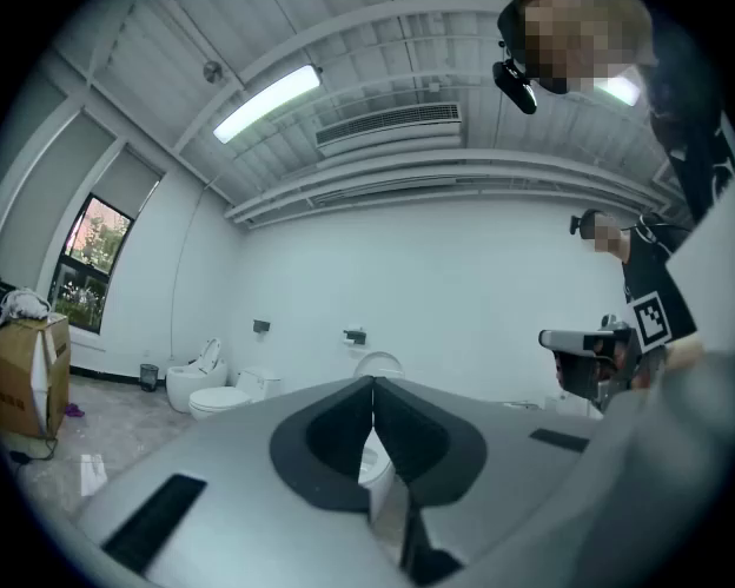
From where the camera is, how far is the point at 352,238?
6.011 feet

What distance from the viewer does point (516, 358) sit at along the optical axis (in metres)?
1.036

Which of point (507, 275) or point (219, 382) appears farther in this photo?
point (219, 382)

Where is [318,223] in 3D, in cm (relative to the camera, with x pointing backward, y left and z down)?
(-208.3, 60.9, -87.9)

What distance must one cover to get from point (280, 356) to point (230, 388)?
1.834 ft

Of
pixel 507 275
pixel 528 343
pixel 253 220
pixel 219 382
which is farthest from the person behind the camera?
pixel 253 220

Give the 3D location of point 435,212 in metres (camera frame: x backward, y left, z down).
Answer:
(-1.647, -0.688, -0.830)

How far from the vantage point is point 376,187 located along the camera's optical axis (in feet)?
5.849

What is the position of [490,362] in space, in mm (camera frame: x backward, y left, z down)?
(-1094, -893, 502)

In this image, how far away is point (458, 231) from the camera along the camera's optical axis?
59.20 inches

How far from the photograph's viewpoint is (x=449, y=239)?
1.507 m

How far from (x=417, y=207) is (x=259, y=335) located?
221.6 centimetres

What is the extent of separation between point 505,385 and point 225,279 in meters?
3.425

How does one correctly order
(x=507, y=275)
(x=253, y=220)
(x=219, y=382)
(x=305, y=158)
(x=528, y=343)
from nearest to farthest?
(x=528, y=343) → (x=507, y=275) → (x=219, y=382) → (x=305, y=158) → (x=253, y=220)

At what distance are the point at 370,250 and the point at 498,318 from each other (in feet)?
4.198

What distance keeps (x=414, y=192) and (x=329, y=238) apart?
3.468 feet

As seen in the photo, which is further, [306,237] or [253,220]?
[253,220]

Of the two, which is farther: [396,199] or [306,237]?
[306,237]

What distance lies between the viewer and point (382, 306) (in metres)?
1.492

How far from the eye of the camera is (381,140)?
1301mm

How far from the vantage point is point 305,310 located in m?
1.713

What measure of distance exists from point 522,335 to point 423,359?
79.4 centimetres

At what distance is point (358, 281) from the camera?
163.9cm
